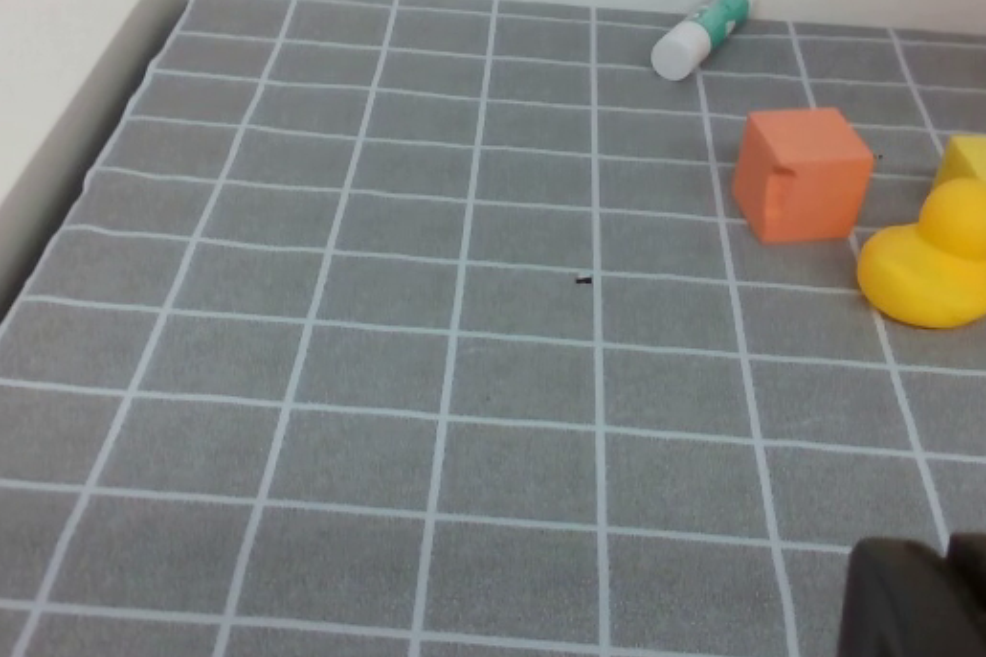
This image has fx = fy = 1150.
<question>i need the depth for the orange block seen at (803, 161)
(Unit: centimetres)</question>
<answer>42.1</answer>
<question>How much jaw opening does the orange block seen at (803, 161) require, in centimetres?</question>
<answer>5.1</answer>
